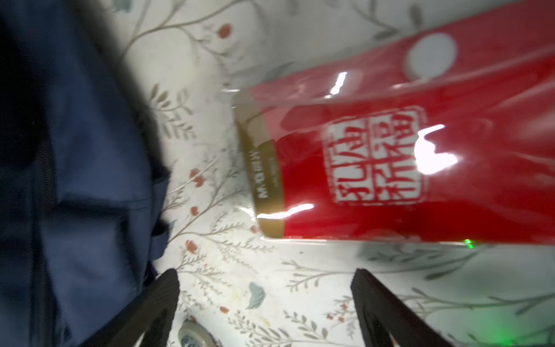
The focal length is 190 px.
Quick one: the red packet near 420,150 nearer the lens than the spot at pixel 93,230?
Yes.
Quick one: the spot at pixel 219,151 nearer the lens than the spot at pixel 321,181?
No.
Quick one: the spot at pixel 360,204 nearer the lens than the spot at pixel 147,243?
Yes.
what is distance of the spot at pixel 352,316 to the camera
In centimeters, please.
11.7 cm.
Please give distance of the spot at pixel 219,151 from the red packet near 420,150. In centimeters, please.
9.7 cm.
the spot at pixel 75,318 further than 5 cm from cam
Yes.
